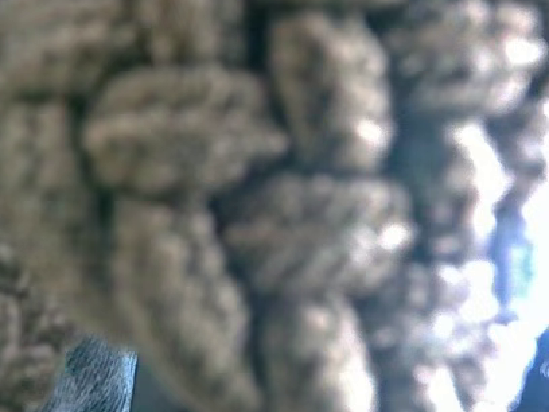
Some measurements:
Operator: Give me the range from the camera to pixel (259, 230).
[1] 21 millimetres
[2] 77 millimetres
[3] 40 millimetres
[4] 11 millimetres
Robot: 2
Operator: depth of pixel (164, 331)
[1] 76 millimetres
[2] 114 millimetres
[3] 172 millimetres
[4] 51 millimetres
Robot: 1
Operator: From the camera, how far is pixel (238, 338)?
[1] 165 millimetres
[2] 77 millimetres
[3] 112 millimetres
Robot: 2
Operator: What's the z-distance of pixel (306, 89) from the camera?
[1] 74 millimetres
[2] 133 millimetres
Robot: 1
Operator: How far is pixel (259, 230) from pixel (151, 73)?
[1] 14 millimetres
[2] 28 millimetres
Robot: 2
Operator: Pixel (151, 73): more than 120 millimetres from the lens or not?
[1] Yes
[2] No
Robot: 2
